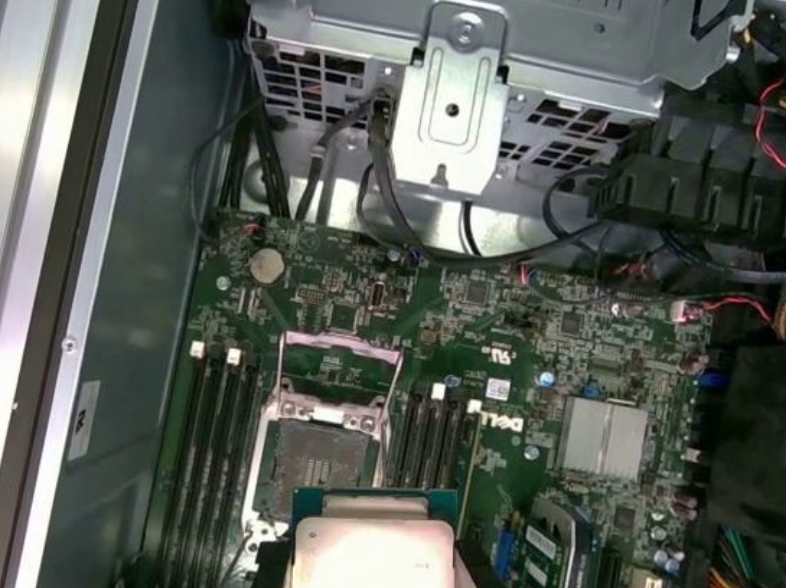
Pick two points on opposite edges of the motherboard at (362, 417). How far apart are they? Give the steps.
True span ≈ 30.1 cm
Edges: (172, 408), (687, 433)
Span in pixels = √((687 − 172)² + (433 − 408)²) = 516 px
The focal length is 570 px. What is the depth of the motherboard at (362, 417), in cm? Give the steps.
Depth = focal length × true span / span in pixels = 570 × 30.1 / 516 = 33.2 cm
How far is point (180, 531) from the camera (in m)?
0.33
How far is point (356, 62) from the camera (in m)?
0.27
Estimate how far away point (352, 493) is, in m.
0.16
